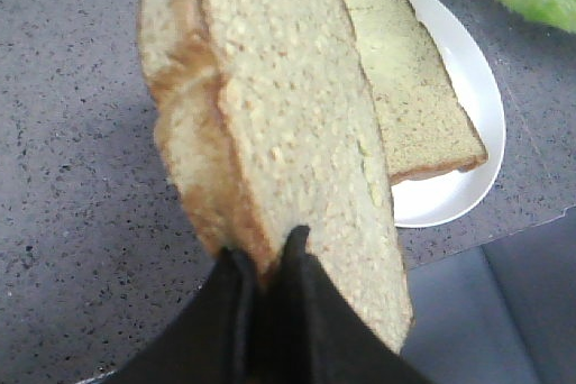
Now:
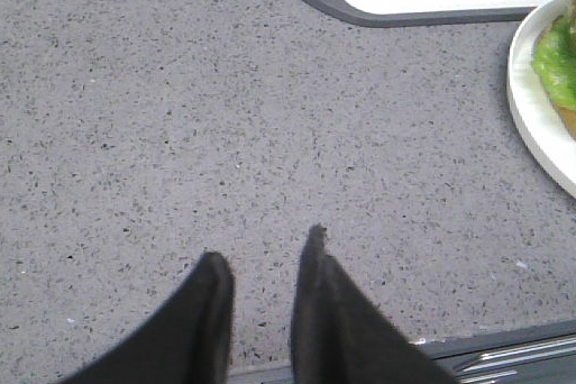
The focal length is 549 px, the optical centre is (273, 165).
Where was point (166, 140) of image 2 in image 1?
out of view
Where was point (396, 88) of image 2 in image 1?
[126, 65]
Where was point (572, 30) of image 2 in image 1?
hidden
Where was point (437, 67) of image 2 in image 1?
hidden
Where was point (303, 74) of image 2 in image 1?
[6, 46]
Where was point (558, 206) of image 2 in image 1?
hidden
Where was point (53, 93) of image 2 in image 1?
out of view
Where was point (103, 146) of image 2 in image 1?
out of view
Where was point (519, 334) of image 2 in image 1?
hidden
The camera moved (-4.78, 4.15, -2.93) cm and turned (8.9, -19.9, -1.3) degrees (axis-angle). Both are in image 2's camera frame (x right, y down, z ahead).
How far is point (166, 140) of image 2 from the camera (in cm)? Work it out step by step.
Match in image 1: out of view, so can't triangulate
Depth by eye: about 30.9 cm
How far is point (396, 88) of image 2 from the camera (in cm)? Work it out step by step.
Match in image 1: (126, 65)
Lens distortion: small
Without the rotation = (126, 65) rotated by (-8.9, 19.9, 1.3) degrees = (323, 153)
Parallax in x = 323 - 396 = -73 px
Pixels from centre = 323 - 273 = 50 px
Depth = (focal length * move right - pixels from centre * move ahead) / parallax = (549 * (-4.78) - 50 * (-2.93)) / (-73) = (-2624.22 - (-146.5)) / (-73) = -2477.72 / (-73) = 33.9 cm
